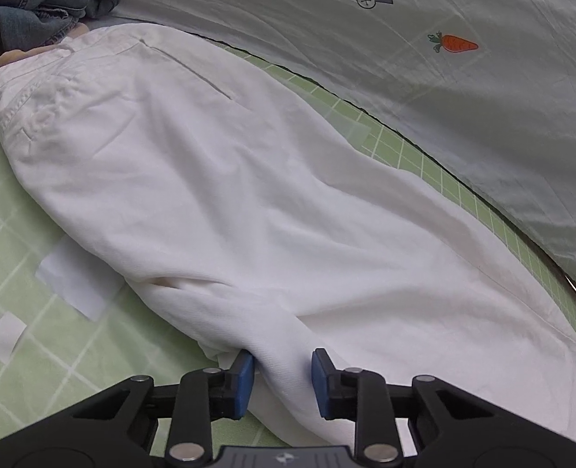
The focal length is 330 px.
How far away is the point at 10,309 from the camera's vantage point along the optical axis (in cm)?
16.8

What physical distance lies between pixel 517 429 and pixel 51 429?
0.111 metres

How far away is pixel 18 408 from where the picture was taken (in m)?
0.136

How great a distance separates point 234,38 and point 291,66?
9.9 centimetres

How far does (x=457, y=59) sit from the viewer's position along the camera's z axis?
1.294 feet

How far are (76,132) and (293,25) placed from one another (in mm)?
357

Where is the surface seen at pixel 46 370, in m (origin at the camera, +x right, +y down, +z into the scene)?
(-0.154, 0.080, 0.157)

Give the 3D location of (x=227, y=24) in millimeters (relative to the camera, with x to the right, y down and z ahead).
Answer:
(-89, -324, 431)

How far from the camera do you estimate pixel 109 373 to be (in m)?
0.172

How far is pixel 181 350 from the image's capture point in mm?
200

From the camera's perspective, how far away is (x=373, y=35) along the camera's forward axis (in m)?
0.411

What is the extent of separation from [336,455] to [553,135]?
1.857ft

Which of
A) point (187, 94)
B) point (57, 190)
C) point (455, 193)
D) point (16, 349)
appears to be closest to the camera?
point (16, 349)

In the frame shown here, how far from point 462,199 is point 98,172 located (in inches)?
19.67

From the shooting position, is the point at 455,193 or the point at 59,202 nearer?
the point at 59,202

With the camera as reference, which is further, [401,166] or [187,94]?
[401,166]

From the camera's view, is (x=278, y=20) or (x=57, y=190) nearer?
(x=57, y=190)

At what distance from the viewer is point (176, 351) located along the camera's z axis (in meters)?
0.198

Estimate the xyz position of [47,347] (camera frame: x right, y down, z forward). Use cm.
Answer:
(-15.6, 6.7, 16.6)

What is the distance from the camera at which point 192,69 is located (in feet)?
0.919

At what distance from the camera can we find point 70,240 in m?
0.209

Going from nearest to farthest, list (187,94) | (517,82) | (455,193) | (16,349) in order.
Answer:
1. (16,349)
2. (187,94)
3. (517,82)
4. (455,193)

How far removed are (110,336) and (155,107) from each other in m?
0.176
